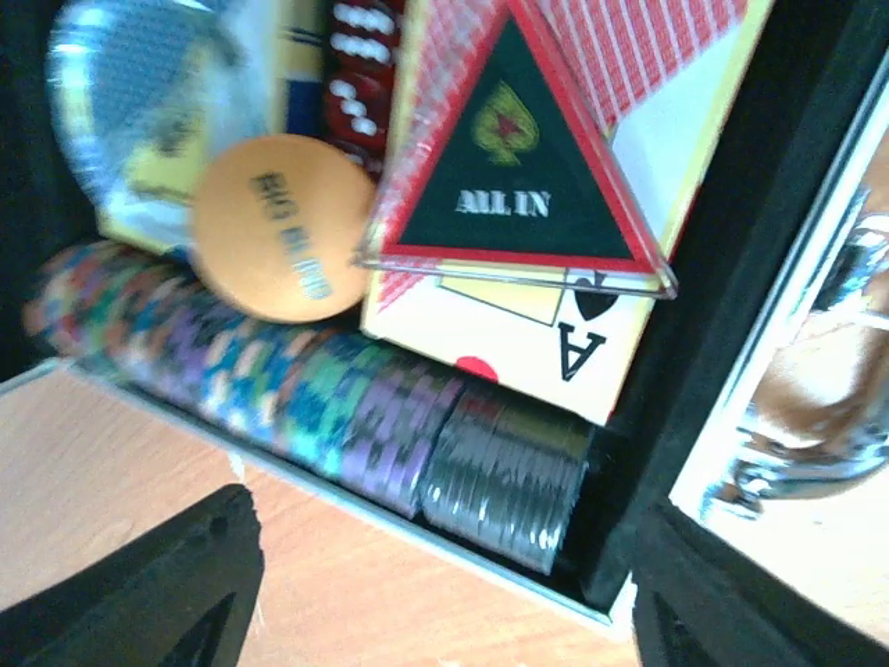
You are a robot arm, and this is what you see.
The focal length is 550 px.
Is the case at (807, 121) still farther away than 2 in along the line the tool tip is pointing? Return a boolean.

false

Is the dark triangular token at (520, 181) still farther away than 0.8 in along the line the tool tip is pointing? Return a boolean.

true

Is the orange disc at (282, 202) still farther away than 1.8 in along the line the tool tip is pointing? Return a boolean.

true

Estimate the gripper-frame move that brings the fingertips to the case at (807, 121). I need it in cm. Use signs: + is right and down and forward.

[5.7, -6.3, 2.5]

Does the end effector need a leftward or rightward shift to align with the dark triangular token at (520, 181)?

right

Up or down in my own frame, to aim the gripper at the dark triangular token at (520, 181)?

up

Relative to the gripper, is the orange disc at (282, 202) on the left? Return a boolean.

true

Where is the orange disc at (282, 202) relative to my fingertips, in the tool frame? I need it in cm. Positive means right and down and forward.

[-4.1, -4.0, 6.0]

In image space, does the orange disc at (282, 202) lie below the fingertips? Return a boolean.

false

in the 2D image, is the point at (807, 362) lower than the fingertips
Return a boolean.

false

